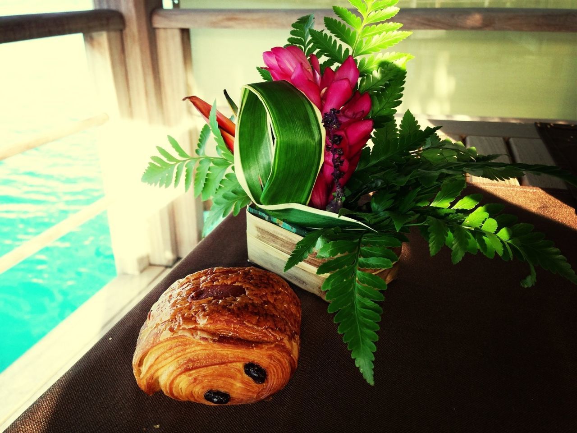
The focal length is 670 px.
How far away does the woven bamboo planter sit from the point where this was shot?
48.0 cm.
